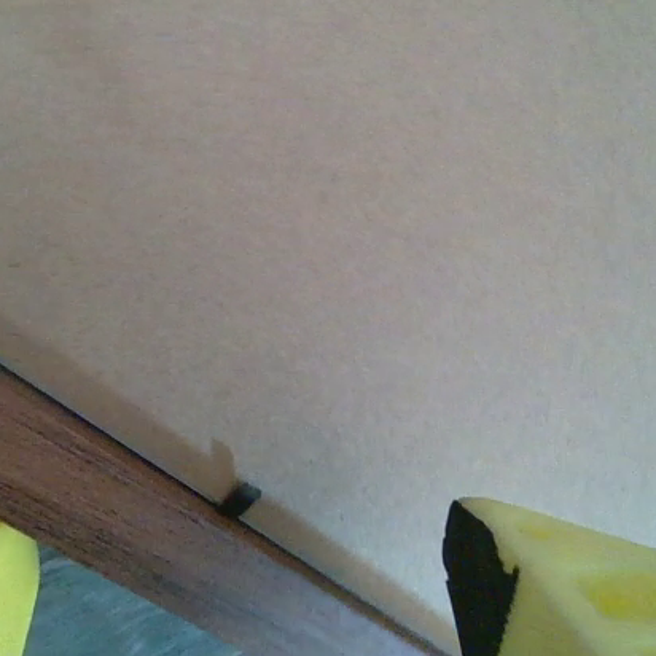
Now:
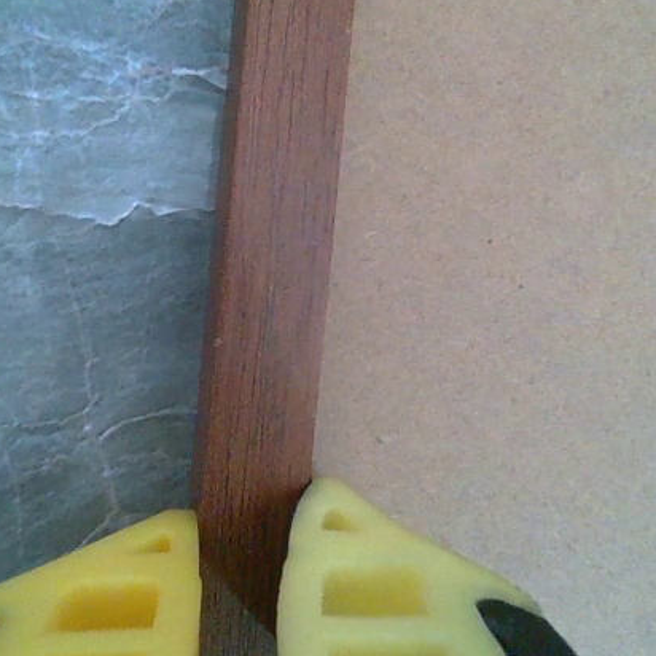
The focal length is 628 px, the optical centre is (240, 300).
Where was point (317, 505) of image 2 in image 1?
moved
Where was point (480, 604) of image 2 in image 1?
on the gripper
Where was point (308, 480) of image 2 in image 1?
moved
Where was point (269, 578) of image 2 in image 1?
moved
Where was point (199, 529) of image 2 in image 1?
on the gripper
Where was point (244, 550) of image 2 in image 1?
moved
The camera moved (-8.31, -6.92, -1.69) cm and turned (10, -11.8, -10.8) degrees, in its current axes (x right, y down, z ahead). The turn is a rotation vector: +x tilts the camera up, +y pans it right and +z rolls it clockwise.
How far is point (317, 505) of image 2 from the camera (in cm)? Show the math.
Same point in image 1: it moved, so can't triangulate
Depth: about 8.6 cm
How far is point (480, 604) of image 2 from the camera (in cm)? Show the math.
Same point in image 1: it moves with the camera, so can't triangulate
Depth: about 6.2 cm
